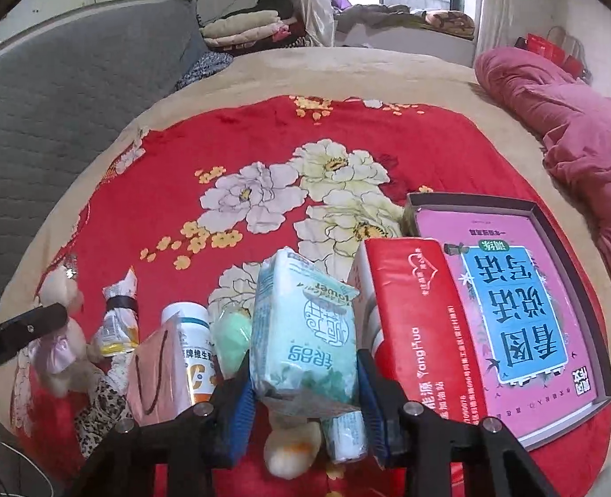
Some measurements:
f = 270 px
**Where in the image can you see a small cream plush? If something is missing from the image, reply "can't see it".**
(x=288, y=447)

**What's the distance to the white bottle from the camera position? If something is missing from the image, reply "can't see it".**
8.0 in

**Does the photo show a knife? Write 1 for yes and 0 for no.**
0

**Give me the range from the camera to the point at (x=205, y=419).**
2.7 in

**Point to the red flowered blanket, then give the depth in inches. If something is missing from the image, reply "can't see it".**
(x=246, y=154), 18.5 in

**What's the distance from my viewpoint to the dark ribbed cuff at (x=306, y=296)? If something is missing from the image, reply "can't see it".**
can't see it

